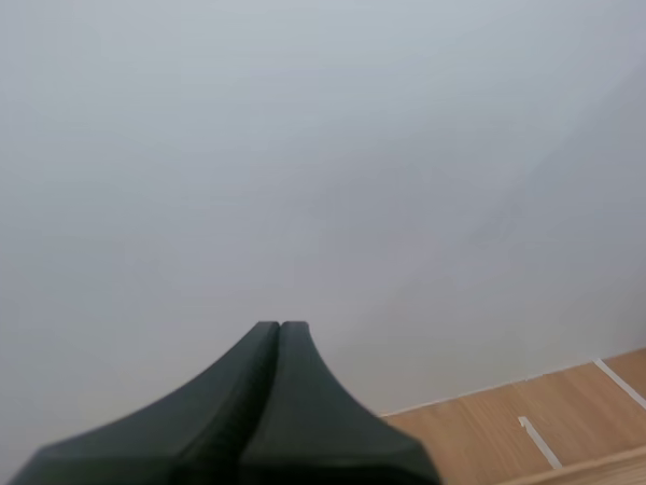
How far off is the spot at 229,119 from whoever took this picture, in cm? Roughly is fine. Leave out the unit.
40
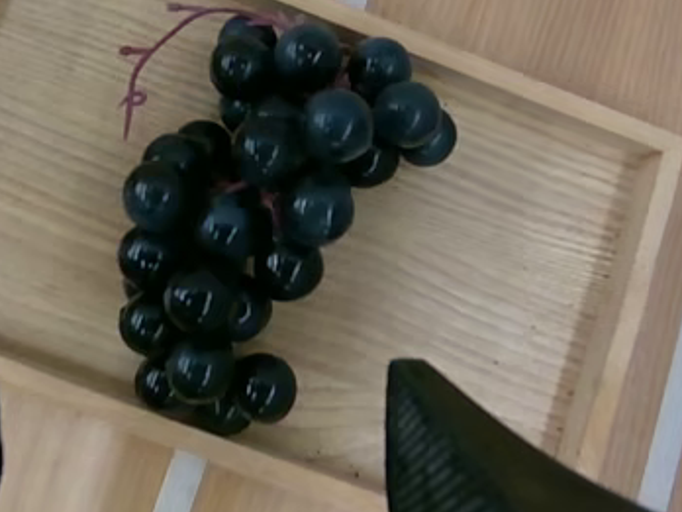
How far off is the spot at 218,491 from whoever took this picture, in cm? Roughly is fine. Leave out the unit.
27
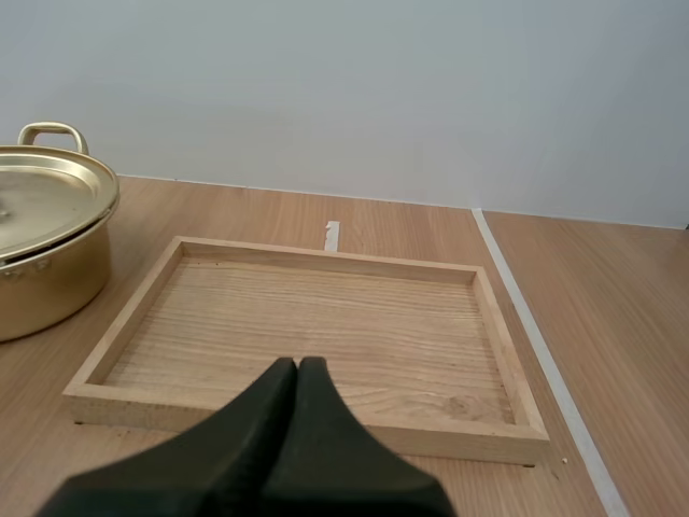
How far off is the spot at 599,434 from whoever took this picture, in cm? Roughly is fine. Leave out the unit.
26
